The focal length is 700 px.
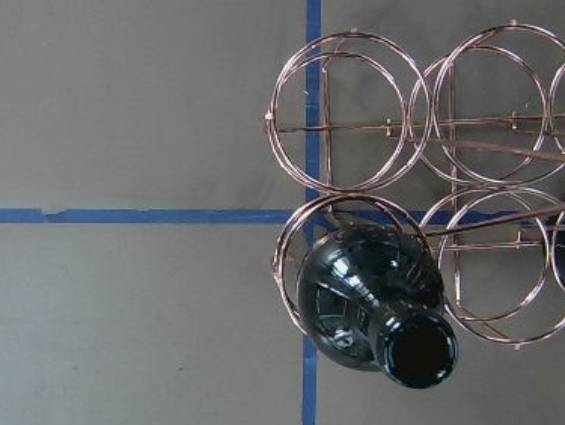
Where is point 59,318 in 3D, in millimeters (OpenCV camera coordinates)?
(-158, 75, 490)

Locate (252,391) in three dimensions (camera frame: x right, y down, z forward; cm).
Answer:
(-2.2, 12.8, 49.7)

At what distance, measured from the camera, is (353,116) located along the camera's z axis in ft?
1.604

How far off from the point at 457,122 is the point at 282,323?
187mm

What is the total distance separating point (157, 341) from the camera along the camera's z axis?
0.493m

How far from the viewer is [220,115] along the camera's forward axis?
486 millimetres

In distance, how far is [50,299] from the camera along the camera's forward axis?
0.489 meters

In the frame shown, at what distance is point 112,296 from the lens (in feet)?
1.608

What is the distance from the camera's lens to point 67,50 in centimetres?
48.0

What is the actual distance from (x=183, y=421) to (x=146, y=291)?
97 millimetres

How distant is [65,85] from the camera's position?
481mm

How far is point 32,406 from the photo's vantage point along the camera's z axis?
492mm

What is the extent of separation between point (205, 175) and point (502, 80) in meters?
0.218

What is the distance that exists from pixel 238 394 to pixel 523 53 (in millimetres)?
313

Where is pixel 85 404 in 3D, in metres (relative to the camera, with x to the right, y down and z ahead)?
(-0.141, 0.138, 0.493)

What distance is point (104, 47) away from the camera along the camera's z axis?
1.577 ft

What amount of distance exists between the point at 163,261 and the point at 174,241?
16mm

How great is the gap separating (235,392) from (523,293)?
0.714 ft
